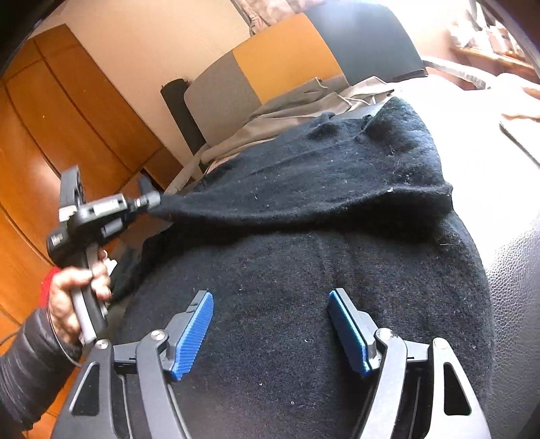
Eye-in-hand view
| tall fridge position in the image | tall fridge not visible |
| grey garment position in the image | (304, 101) |
| nearest pick (the spot at (97, 293), the spot at (434, 298)) | spot at (434, 298) |
| depth reading for the spot at (363, 210) (cm) | 13.1 |
